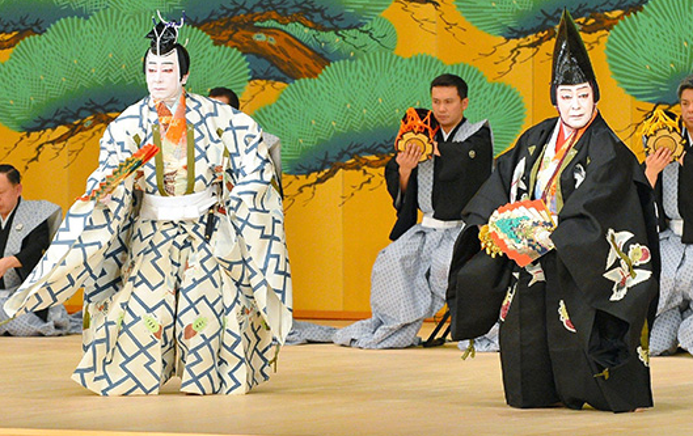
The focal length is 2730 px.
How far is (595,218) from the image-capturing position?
34.6 ft

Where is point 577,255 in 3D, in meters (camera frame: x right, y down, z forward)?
(0.89, 0.15, 10.51)

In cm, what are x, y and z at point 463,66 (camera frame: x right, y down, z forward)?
(93, -121, 2176)

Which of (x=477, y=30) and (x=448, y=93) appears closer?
(x=448, y=93)

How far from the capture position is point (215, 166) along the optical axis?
11.9 metres

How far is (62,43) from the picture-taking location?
23648 millimetres

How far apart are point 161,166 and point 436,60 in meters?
10.3

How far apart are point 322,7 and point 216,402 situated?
1175 centimetres

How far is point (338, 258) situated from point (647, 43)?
319cm

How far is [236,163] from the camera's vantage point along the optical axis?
11.9 meters

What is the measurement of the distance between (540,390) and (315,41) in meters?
11.7

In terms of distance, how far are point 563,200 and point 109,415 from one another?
6.89 feet

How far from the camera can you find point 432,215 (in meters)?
17.6

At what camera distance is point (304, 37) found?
2258 cm

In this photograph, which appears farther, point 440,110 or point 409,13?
point 409,13

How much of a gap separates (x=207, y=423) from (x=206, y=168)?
8.24ft

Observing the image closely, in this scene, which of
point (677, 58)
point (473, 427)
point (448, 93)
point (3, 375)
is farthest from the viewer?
point (677, 58)

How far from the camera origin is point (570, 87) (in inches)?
435

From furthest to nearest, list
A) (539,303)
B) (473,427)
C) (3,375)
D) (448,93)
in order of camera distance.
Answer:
1. (448,93)
2. (3,375)
3. (539,303)
4. (473,427)

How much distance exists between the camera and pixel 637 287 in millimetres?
10579

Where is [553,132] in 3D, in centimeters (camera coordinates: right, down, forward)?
(86, -35, 1128)

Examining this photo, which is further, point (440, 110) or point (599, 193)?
point (440, 110)

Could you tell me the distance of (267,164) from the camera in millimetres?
11853
